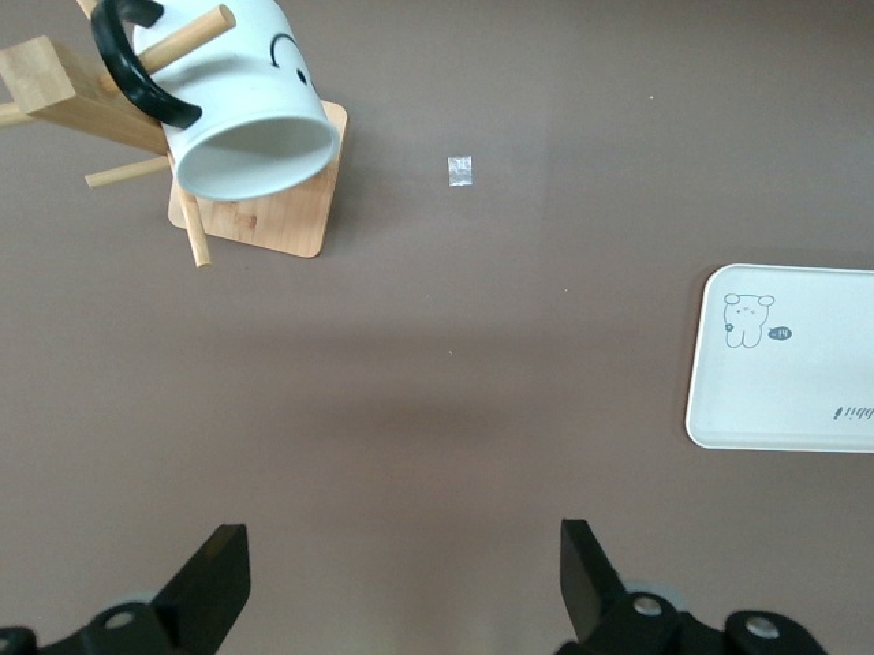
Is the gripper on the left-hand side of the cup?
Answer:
no
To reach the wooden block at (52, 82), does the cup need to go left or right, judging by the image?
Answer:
left
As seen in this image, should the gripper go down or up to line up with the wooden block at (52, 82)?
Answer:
up
